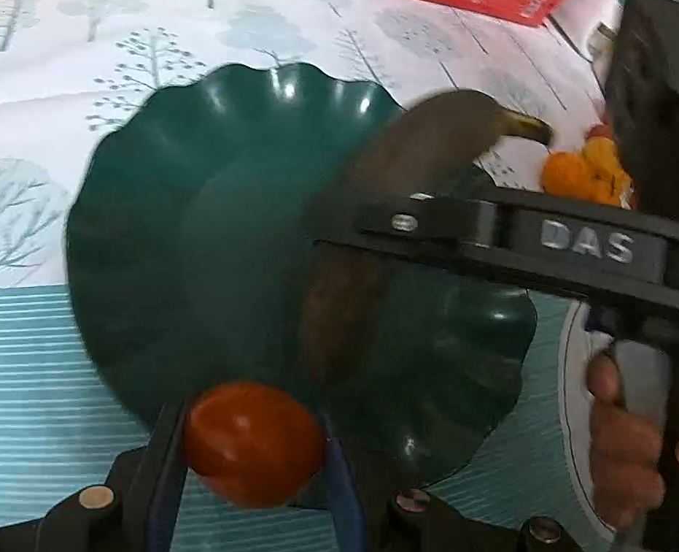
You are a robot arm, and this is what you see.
- pixel 1,370 vs pixel 542,104 closest: Pixel 1,370.
- farther object (pixel 540,304 | pixel 327,246): Pixel 540,304.
- direct distance pixel 400,157–pixel 540,304: 174 millimetres.
- pixel 400,157 depth estimate: 158 millimetres.
- depth at pixel 205,511: 161 millimetres.
- pixel 369,274 camera distance: 155 millimetres.
